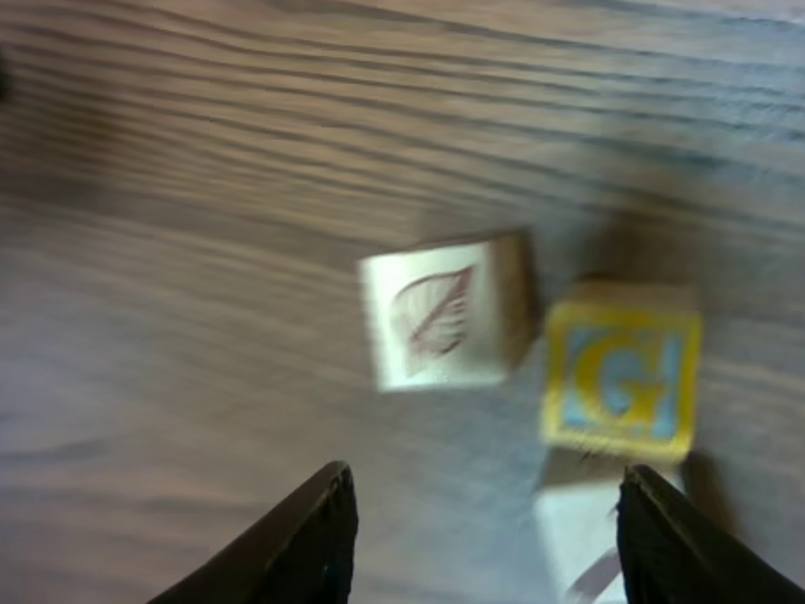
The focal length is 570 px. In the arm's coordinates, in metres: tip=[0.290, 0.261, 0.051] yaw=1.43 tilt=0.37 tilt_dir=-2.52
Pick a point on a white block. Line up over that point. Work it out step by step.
White block: pixel (580, 487)
Spot straight below the gripper: (541, 385)
Error right in the image ~ 0.014 m
Error up in the image ~ -0.012 m
Image right, in the arm's axes = (cos(yaw), sin(yaw)) = (cos(1.43), sin(1.43)) = (0.140, 0.990)
Image up, in the arm's axes = (-sin(yaw), cos(yaw)) = (-0.990, 0.140)
Move = error right * image right + error up * image up = 0.014 * (0.140, 0.990) + (-0.012) * (-0.990, 0.140) = (0.014, 0.012) m
Goal = tip + move = (0.290, 0.261) + (0.014, 0.012) = (0.304, 0.273) m
Distance to move = sqrt(0.014**2 + 0.012**2) = 0.018 m
Lined up before the move (within 0.02 m)? 0.018 < 0.02, so yes
